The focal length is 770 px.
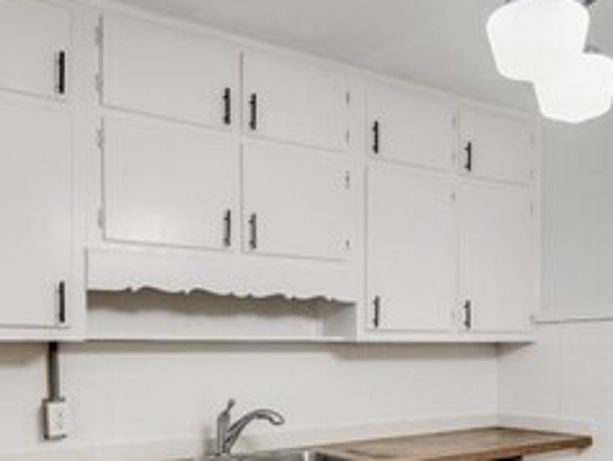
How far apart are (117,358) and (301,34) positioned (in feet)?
4.58

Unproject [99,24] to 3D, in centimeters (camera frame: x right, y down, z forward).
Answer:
(-65, -66, 290)

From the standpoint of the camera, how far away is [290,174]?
3.18m

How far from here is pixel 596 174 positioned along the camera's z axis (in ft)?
11.5

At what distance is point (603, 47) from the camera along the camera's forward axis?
3.00m

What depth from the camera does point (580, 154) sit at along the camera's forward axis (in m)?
3.60

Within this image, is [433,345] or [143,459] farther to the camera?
[433,345]

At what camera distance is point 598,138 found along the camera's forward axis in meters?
3.50

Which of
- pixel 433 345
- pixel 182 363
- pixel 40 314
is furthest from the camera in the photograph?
pixel 433 345

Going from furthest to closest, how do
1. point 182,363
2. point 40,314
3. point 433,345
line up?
point 433,345 > point 182,363 > point 40,314

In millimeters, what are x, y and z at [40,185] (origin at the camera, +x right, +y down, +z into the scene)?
(-822, -121, 2743)

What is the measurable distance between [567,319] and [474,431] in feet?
2.39

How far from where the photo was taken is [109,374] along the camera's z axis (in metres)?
3.02

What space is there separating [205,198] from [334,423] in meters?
1.17

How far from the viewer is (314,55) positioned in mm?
3291

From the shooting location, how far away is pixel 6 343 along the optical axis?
2.86m

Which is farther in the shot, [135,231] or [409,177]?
[409,177]

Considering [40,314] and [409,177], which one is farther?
[409,177]

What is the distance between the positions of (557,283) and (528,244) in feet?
0.81

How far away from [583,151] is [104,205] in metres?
2.13

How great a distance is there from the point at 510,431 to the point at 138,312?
184cm

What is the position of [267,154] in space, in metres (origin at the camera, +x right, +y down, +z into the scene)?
(-0.13, -0.28, 3.14)

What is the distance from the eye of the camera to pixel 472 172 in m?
3.66
